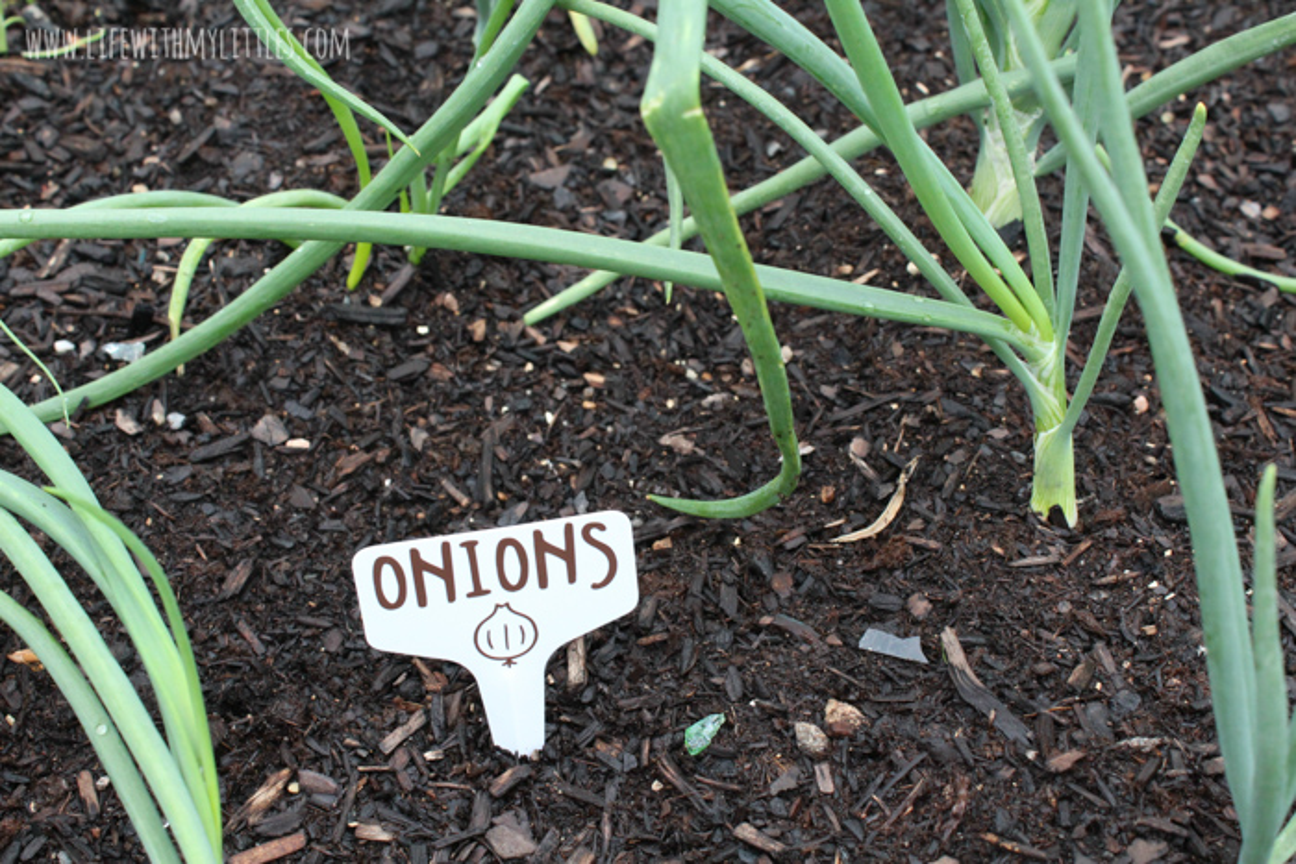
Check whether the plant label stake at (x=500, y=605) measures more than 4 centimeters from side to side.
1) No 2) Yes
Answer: 2) Yes
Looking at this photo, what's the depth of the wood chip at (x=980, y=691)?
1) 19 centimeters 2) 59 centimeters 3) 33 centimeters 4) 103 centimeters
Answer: 3) 33 centimeters
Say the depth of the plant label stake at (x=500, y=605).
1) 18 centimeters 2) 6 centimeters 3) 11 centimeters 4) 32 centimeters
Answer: 4) 32 centimeters
